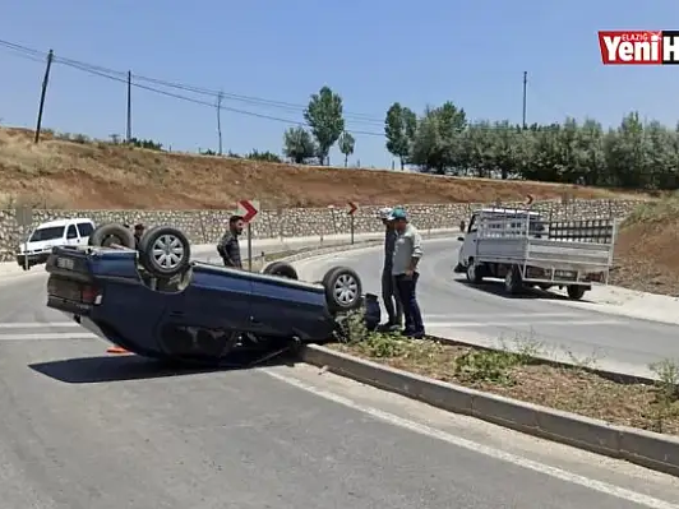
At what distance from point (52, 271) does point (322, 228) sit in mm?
61070

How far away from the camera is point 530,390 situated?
859cm

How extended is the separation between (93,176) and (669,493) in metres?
68.6

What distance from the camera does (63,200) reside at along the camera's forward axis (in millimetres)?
62870

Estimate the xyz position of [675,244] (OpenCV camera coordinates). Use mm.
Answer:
(11378, -345, 31462)

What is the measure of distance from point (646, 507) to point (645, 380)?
3357 mm

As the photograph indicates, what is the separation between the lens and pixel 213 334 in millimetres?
10839

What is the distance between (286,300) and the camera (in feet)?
36.5

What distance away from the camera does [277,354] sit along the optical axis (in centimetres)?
1158

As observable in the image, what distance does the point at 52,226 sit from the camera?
118 ft

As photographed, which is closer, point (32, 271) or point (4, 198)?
point (32, 271)

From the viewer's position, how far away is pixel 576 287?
83.4 feet

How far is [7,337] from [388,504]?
1004 centimetres

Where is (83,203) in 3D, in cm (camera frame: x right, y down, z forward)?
(-1826, -364, 6545)

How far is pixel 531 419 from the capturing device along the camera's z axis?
760 centimetres

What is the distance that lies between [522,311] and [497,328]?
4.14m

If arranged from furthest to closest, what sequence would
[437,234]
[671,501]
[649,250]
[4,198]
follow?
1. [437,234]
2. [4,198]
3. [649,250]
4. [671,501]

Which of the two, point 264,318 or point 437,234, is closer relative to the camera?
point 264,318

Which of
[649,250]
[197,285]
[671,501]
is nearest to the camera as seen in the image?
[671,501]

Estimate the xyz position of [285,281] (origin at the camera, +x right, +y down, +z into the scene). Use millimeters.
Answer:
(-661, 327, 11223)

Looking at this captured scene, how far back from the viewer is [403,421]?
8.02m

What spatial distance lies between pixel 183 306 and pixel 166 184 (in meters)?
68.0

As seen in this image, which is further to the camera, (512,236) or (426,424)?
(512,236)
